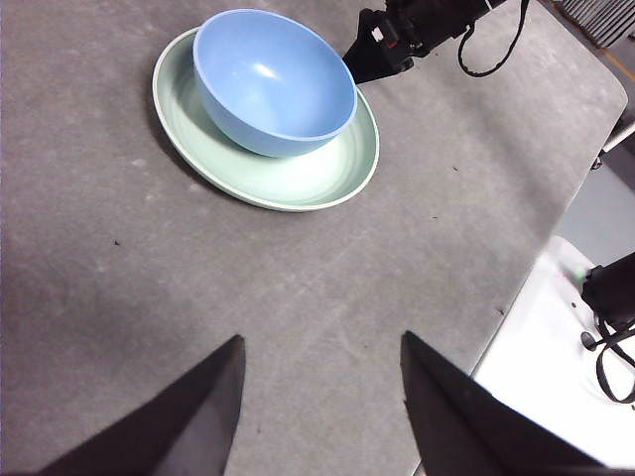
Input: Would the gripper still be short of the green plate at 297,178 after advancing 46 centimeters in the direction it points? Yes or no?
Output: No
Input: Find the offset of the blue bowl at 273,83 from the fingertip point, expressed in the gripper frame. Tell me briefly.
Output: Go 4.9 centimeters left, 5.9 centimeters up and 34.1 centimeters forward.
